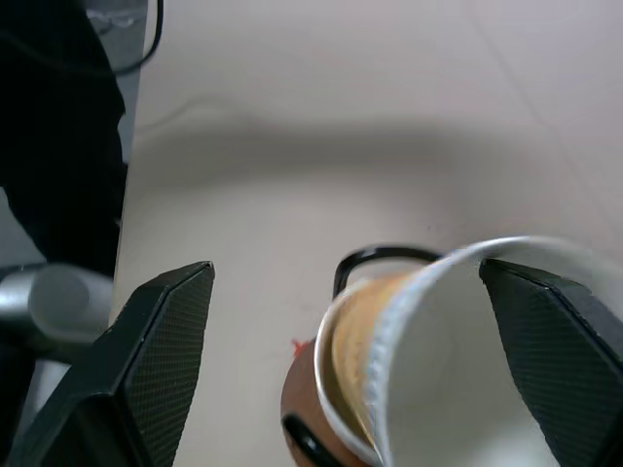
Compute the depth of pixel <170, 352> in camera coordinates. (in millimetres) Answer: The camera is 72 millimetres from pixel <170, 352>.
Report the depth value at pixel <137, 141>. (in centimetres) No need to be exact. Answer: 36 centimetres, roughly.
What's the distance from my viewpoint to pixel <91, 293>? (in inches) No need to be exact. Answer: Looks like 17 inches.
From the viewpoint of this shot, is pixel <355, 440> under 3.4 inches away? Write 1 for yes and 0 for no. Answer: 0
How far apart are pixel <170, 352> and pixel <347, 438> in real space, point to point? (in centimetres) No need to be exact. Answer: Around 9 centimetres.
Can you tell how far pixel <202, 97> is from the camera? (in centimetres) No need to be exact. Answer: Roughly 39 centimetres.
